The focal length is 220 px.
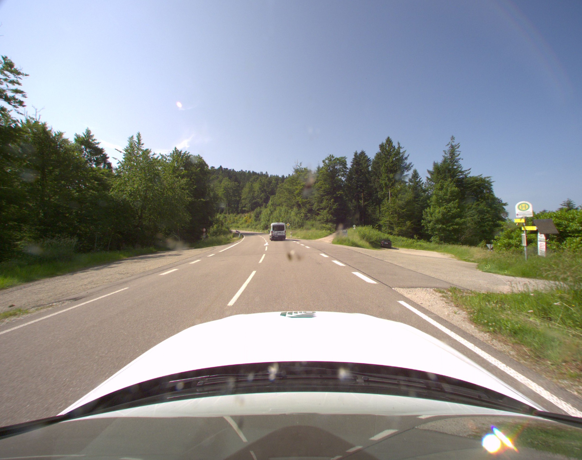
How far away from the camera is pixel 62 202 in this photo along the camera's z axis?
919 inches

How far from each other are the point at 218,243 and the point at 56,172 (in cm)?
1852

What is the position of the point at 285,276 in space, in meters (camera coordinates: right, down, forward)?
(-0.32, 1.56, 7.17)

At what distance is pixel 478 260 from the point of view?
37.1ft

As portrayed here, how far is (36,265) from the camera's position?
1210cm

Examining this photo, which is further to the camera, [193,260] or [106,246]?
[106,246]

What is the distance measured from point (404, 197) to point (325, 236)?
66.8 feet

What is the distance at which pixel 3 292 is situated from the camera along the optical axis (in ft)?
28.1

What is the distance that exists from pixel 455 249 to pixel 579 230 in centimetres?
3089

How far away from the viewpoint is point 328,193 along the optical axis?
6365cm

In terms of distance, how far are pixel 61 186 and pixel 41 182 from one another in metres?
2.96

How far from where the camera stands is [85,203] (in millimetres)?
22672

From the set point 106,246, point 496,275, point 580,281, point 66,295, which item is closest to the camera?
point 580,281

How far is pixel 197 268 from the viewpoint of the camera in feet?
30.8

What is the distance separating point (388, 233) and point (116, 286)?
5241 cm

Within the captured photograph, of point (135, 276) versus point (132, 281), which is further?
point (135, 276)

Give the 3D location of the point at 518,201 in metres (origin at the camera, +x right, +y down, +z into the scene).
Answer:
(9.34, -1.11, 9.09)

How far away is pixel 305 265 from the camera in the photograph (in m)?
9.10

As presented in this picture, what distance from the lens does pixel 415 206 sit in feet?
188

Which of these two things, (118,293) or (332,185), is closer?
(118,293)

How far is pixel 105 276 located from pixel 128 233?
24225 mm

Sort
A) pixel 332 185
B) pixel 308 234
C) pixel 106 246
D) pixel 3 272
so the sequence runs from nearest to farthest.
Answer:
1. pixel 3 272
2. pixel 106 246
3. pixel 308 234
4. pixel 332 185

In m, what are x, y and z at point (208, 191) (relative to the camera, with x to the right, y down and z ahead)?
(-27.58, -11.76, 68.95)
